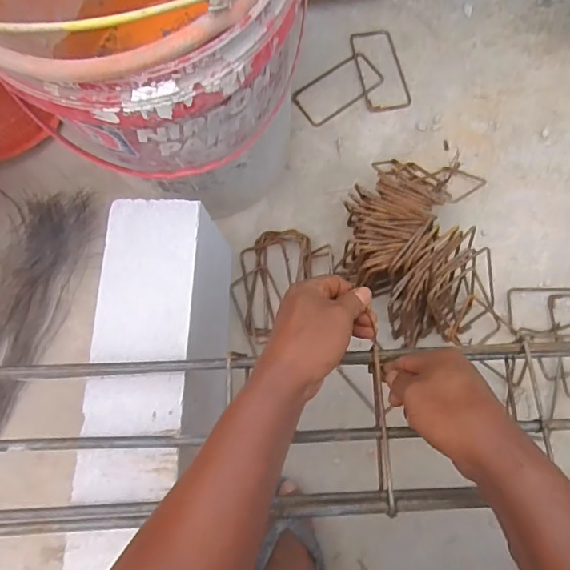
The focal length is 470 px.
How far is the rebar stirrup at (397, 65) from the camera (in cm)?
80.4
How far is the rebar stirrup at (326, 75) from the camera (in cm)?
79.7
